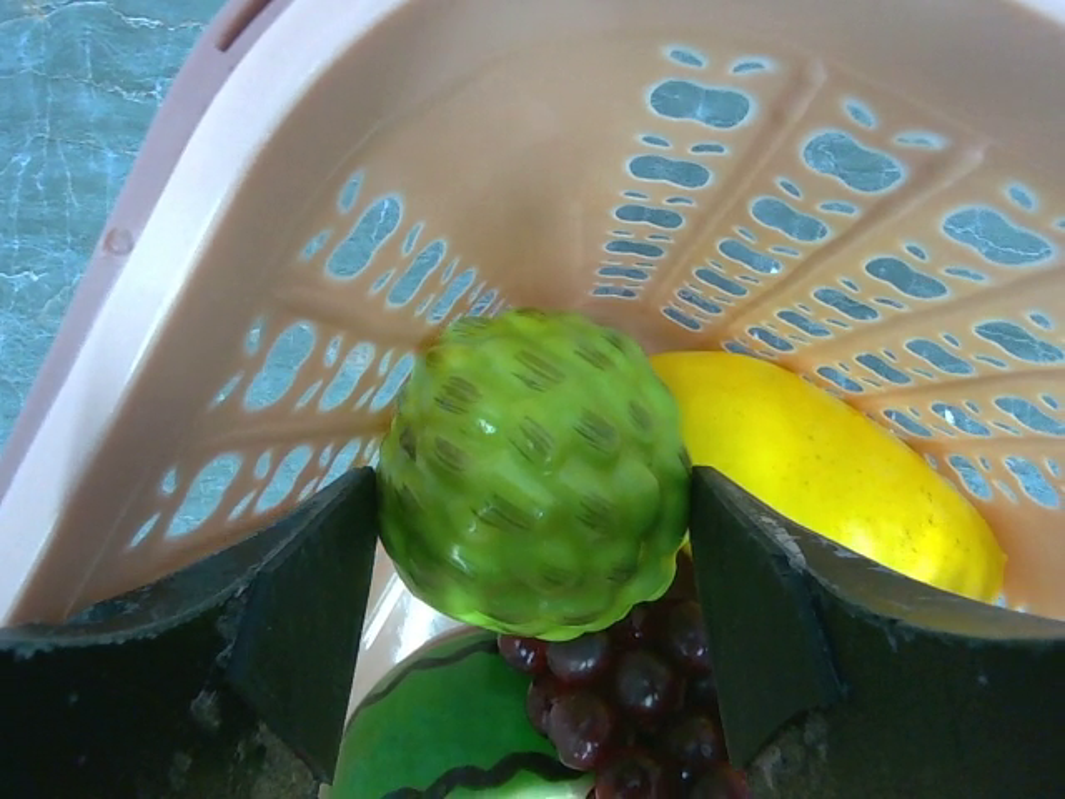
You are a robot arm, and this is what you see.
is the bumpy green ball thinner than 3.4 cm across

No

Looking at this photo, what's the depth of the yellow fruit @ (822, 465)? A rough figure will do.

Around 16 cm

Now find how far the bumpy green ball @ (534, 466) is from the yellow fruit @ (822, 465). A rough figure will do.

Around 9 cm

